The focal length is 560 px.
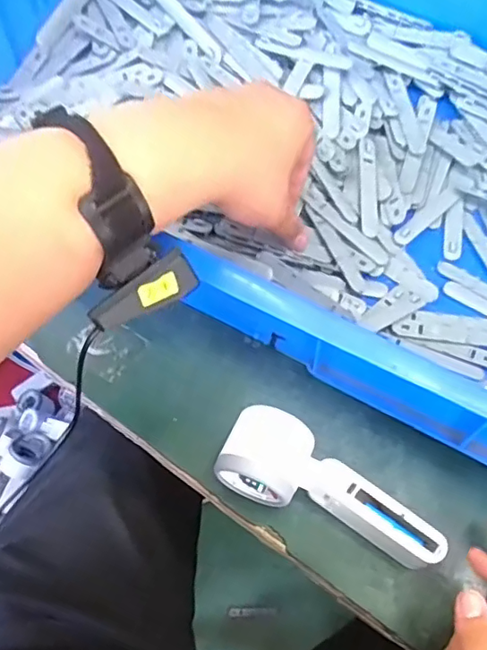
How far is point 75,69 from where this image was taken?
60.2 centimetres

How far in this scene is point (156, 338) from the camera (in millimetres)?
466

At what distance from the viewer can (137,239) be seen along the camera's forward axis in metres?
0.356

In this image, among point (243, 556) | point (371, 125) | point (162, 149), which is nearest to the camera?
point (162, 149)

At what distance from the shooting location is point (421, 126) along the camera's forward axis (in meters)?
0.558

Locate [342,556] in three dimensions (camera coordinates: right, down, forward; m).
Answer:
(0.074, 0.173, 0.377)

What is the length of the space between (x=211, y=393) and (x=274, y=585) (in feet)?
2.444

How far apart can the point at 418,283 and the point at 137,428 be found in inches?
10.31

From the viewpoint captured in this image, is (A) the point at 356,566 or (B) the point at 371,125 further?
(B) the point at 371,125

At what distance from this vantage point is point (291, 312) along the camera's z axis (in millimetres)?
394

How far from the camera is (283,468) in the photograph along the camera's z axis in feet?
1.229

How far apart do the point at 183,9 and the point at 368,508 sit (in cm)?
48.5

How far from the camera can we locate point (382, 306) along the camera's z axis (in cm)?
47.4

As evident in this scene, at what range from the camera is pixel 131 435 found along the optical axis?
1.432 ft

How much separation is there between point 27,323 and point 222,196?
149 millimetres

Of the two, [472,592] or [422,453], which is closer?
[472,592]

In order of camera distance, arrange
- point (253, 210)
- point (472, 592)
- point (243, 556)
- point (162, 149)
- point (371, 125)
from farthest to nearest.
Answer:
point (243, 556), point (371, 125), point (253, 210), point (162, 149), point (472, 592)

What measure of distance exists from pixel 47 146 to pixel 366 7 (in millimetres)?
419

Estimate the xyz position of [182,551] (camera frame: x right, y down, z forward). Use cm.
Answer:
(-6.7, 25.2, 56.9)

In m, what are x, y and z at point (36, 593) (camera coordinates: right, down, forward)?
(-0.183, 0.239, 0.453)

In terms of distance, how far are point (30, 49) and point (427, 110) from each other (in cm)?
36.2

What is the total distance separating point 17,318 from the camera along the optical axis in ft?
1.066
